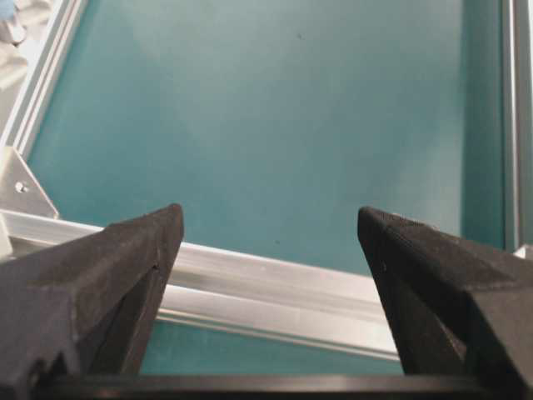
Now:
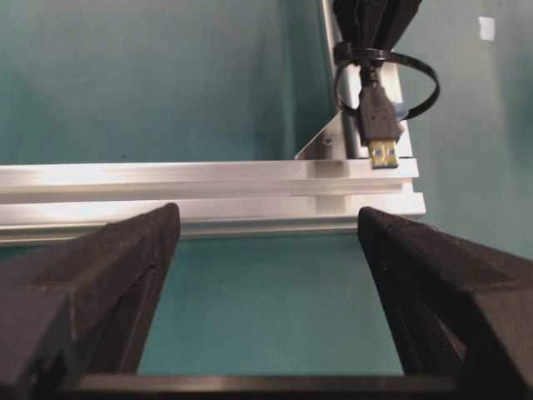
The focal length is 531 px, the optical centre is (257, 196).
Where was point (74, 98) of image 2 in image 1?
[236, 167]
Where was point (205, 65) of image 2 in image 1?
[375, 156]
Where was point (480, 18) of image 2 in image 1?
out of view
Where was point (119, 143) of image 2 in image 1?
[275, 226]
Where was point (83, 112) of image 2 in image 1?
[244, 184]
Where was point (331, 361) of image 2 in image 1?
out of view
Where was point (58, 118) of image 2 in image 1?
[217, 186]
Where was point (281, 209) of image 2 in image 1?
hidden
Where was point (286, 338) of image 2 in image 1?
out of view
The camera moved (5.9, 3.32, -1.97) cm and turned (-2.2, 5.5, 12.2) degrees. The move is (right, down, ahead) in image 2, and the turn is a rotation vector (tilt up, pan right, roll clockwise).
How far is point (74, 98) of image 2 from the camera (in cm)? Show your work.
Same point in image 1: (236, 167)
Lens distortion: small
Corrected for the turn = (236, 167) rotated by (2.2, -5.5, -12.2) degrees = (177, 157)
Disparity in x = 177 - 74 = 103 px
Pixels from centre = 177 - 257 = -80 px
Depth = (focal length * move right - pixels from centre * move ahead) / disparity = (531 * 5.9 - (-80) * (-1.97)) / 103 = (3132.9 - 157.6) / 103 = 2975.3 / 103 = 28.9 cm
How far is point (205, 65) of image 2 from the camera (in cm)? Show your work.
Same point in image 1: (375, 156)
Lens distortion: small
Corrected for the turn = (375, 156) rotated by (2.2, -5.5, -12.2) degrees = (310, 118)
Disparity in x = 310 - 205 = 105 px
Pixels from centre = 310 - 257 = 53 px
Depth = (focal length * move right - pixels from centre * move ahead) / disparity = (531 * 5.9 - 53 * (-1.97)) / 105 = (3132.9 - (-104.41)) / 105 = 3237.31 / 105 = 30.8 cm
